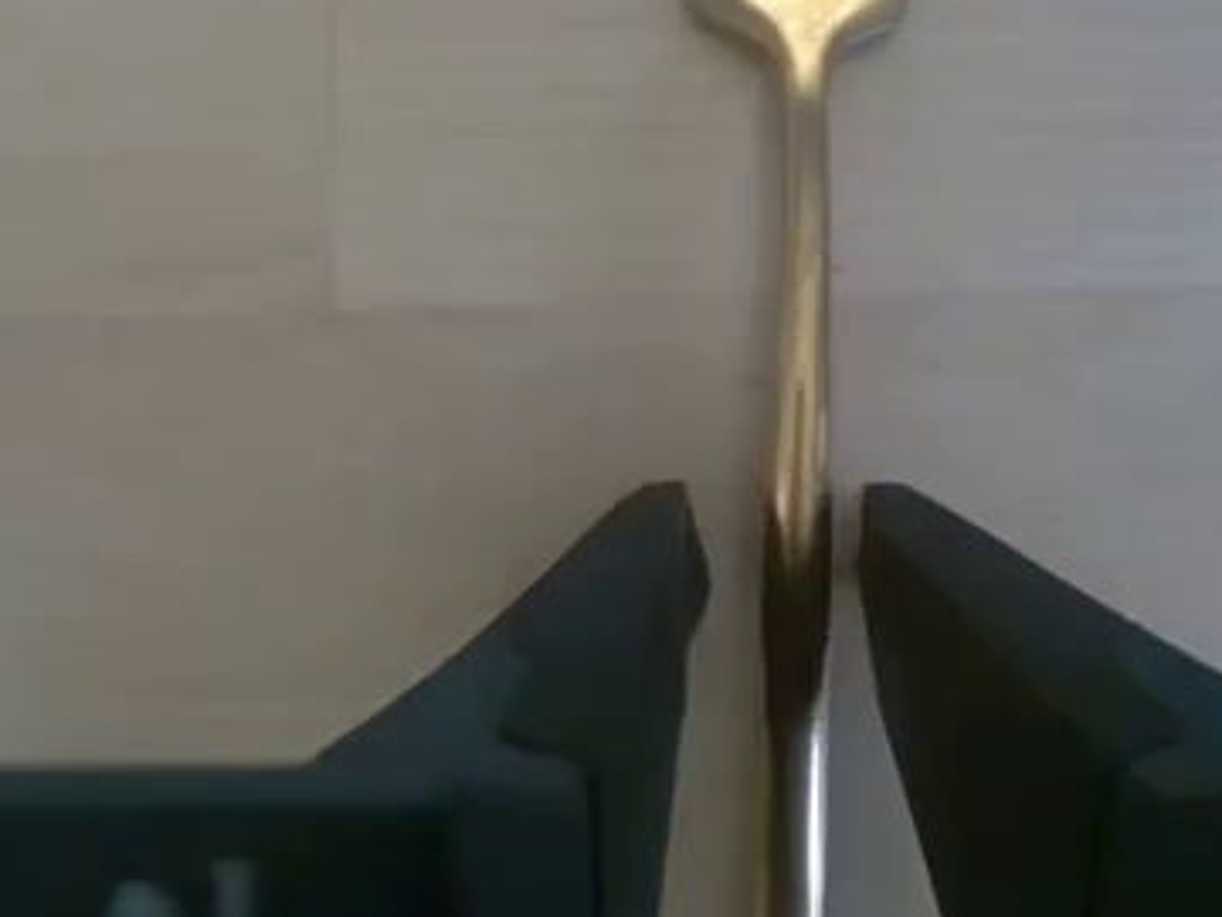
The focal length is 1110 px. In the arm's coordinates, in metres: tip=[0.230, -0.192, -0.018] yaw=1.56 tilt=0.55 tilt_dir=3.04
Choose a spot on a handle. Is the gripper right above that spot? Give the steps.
Handle: pixel (799, 507)
Where the gripper would land: (797, 536)
Gap right in the image ≈ 0.000 m
Gap up in the image ≈ 0.003 m
Image right, in the arm's axes = (cos(yaw), sin(yaw)) = (cos(1.56), sin(1.56)) = (0.011, 1.000)
Image up, in the arm's axes = (-sin(yaw), cos(yaw)) = (-1.000, 0.011)
Move = gap right · image right + gap up · image up = 0.000 · (0.011, 1.000) + 0.003 · (-1.000, 0.011) = (-0.003, 0.000) m
New position = tip + move = (0.230, -0.192) + (-0.003, 0.000) = (0.227, -0.192) m
Length of the move = √((-0.003)² + 0.000²) = 0.003 m
Lined up (within 0.02 m)? 0.003 < 0.02, so yes
